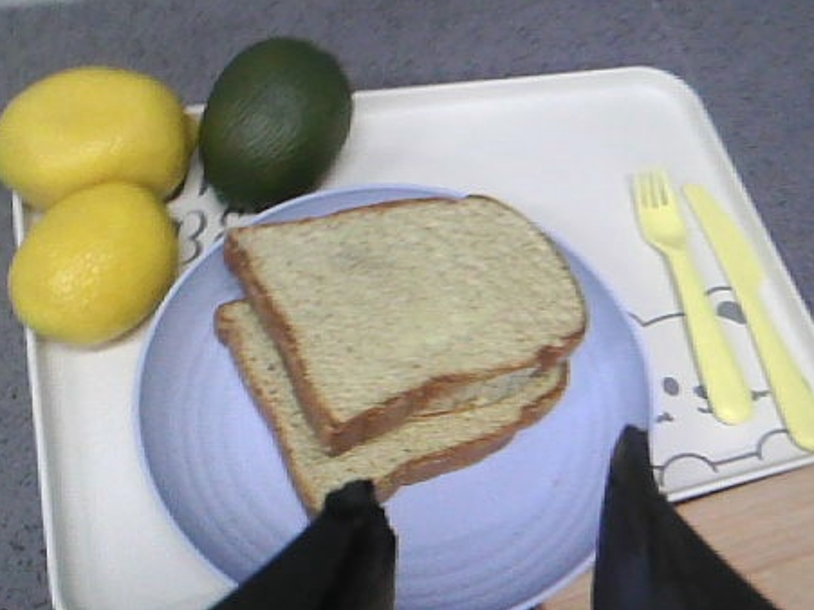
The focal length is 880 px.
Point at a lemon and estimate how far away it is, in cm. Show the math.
Pixel: (92, 268)
Edges: (47, 337), (145, 190)
Apparent span = √((145 - 47)² + (337 - 190)²) = 177 px
True span ≈ 7.4 cm
Distance = focal length · true span / apparent span = 880 · 7.4 / 177 = 36.8 cm
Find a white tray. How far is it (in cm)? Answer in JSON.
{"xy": [545, 143], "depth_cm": 51.6}
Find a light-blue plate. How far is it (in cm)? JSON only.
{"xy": [499, 531], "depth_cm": 38.5}
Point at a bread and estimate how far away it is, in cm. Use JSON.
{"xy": [401, 309], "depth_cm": 36.7}
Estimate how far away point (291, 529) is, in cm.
37.8
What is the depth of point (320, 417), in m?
0.329
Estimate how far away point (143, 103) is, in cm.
39.8
